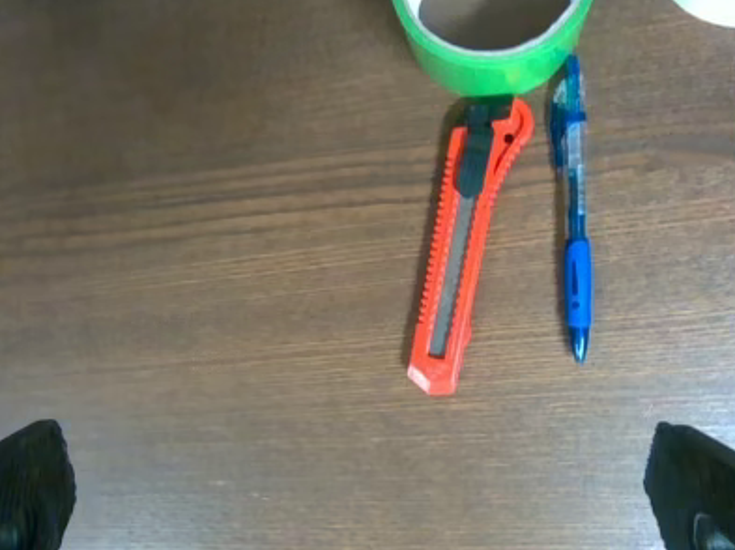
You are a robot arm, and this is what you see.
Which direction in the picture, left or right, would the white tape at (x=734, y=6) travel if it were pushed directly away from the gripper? right
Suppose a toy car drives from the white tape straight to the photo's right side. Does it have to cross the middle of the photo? no
